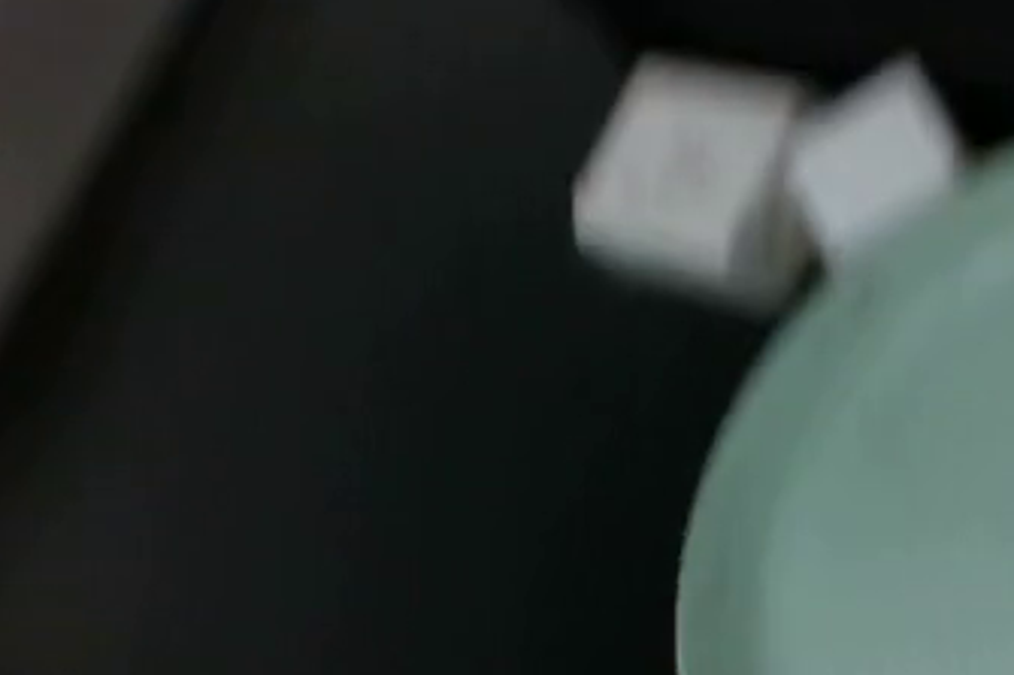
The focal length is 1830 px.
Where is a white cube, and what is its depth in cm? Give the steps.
Pixel: (682, 186)
Edge pixels: (679, 285), (718, 67)
Apparent size = sqrt((718 - 679)^2 + (285 - 67)^2) = 221 px
Actual size: about 5.2 cm
Depth = focal length * actual size / apparent size = 1830 * 5.2 / 221 = 43.1 cm
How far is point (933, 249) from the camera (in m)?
0.397
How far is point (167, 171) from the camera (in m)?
0.576
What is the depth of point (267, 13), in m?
0.583
